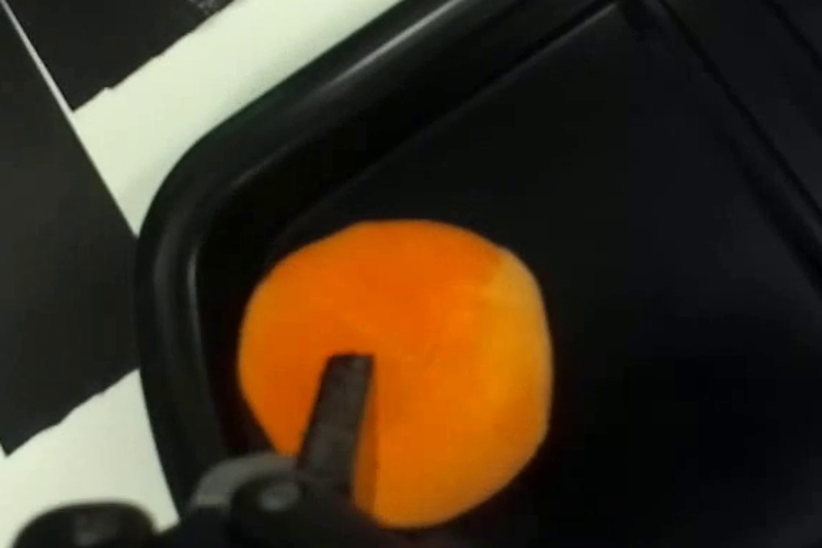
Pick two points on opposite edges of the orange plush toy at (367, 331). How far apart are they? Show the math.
Physical size ≈ 5.7 cm
Edges: (274, 265), (536, 452)
Apparent size = sqrt((536 - 274)^2 + (452 - 265)^2) = 322 px
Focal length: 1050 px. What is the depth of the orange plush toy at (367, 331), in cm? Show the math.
Depth = focal length * physical size / apparent size = 1050 * 5.7 / 322 = 18.6 cm
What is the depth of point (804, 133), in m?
0.207
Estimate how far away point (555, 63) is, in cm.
21.7
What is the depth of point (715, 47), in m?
0.212
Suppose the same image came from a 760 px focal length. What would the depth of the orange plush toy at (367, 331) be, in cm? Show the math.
Depth = focal length * physical size / apparent size = 760 * 5.7 / 322 = 13.5 cm
